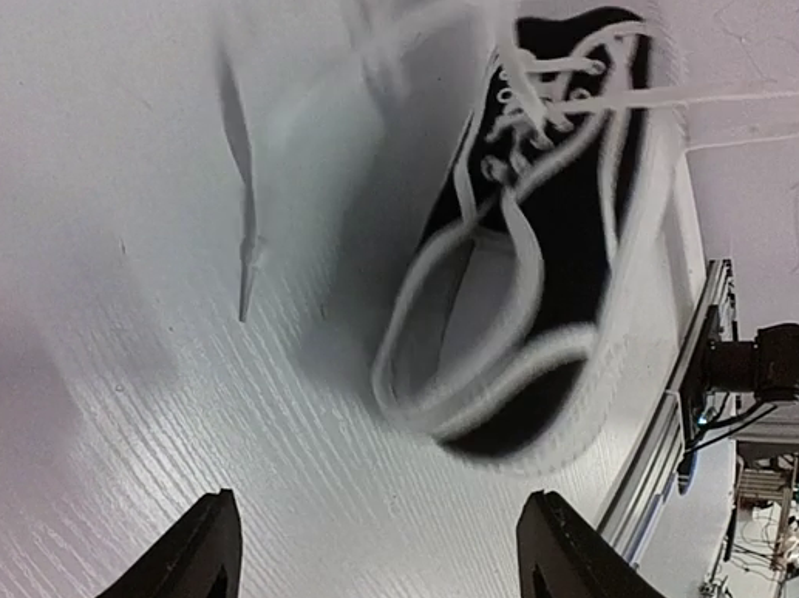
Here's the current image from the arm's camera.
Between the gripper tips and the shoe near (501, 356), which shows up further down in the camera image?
the gripper tips

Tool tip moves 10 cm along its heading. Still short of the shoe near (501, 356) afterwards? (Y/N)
N

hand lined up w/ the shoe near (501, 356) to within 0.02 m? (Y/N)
N

